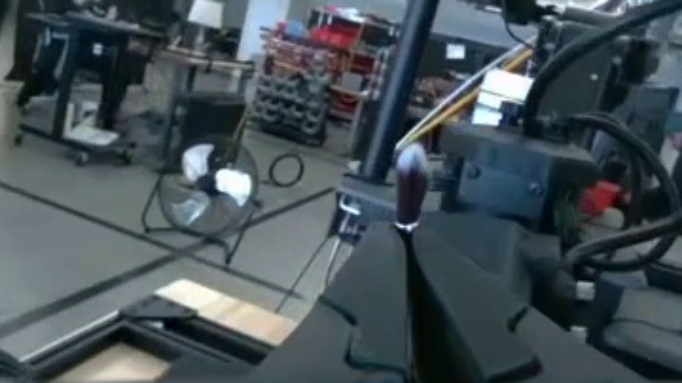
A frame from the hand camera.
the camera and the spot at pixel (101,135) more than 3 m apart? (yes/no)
yes
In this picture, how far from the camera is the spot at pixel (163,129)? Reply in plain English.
About 4.52 m.
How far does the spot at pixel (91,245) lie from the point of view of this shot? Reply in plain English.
The spot at pixel (91,245) sits about 2.90 m away.
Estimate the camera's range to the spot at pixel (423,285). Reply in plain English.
I'd estimate 0.09 m.
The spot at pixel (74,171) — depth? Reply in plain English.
That's 3.85 m.
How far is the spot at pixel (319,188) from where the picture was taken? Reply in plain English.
4.64 m from the camera.
